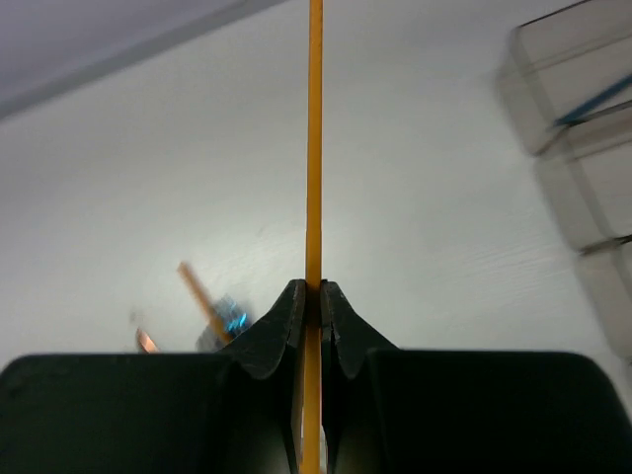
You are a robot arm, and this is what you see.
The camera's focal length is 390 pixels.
- what is distance between the blue utensil at 592,104 and point 367,78
Measure in inches. Just the number.
= 7.0
- At what distance from the camera does the blue utensil at 592,104 appear? Measure in inches. Just the number.
= 11.7
- depth from camera for point 196,39
Measure in inches. Just the number.
= 15.8
- In this image, is point 288,97 over 6 inches away from the camera? Yes or no?
= Yes
- What's the distance from my viewpoint to point 206,19? Measure in inches. Just the number.
= 16.3
- Say the depth of point 327,127. Measure in inches. Just the number.
= 13.7
